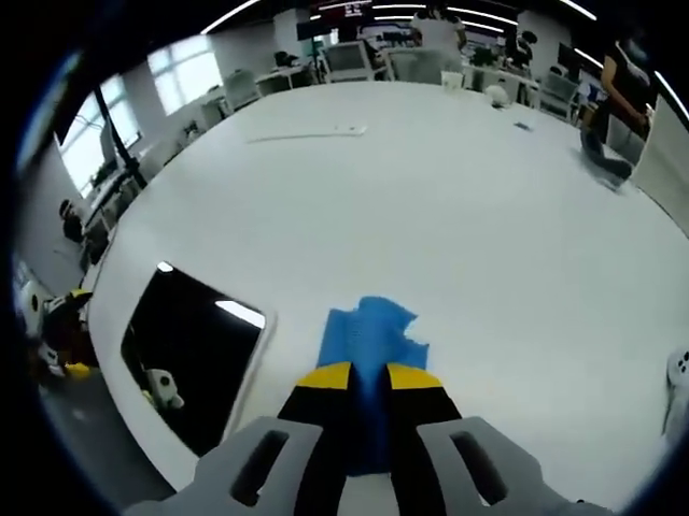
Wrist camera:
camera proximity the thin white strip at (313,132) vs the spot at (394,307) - the spot at (394,307)
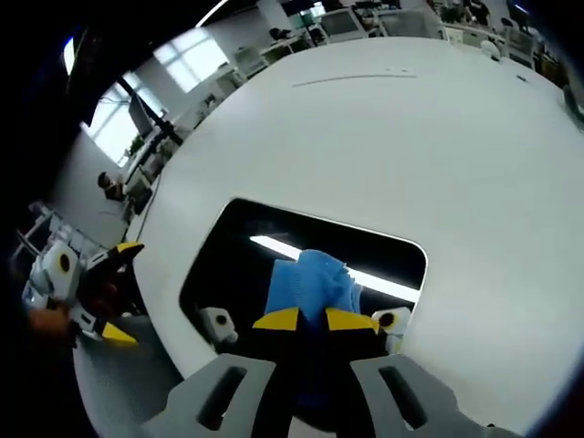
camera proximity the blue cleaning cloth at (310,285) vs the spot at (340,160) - the blue cleaning cloth at (310,285)
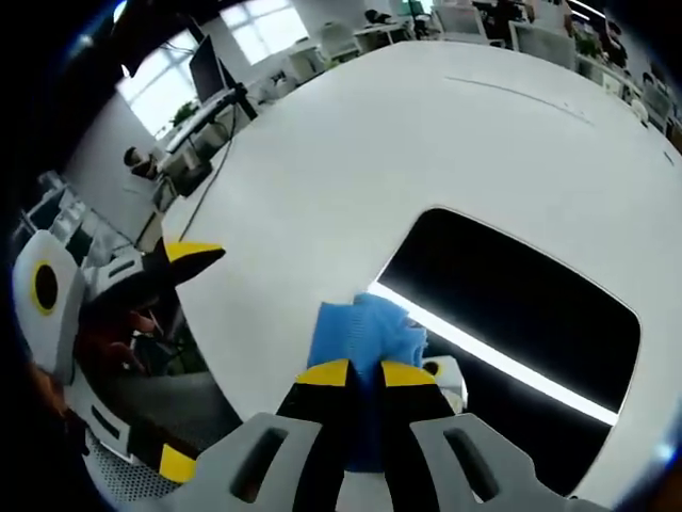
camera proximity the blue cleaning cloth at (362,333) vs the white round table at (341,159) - the blue cleaning cloth
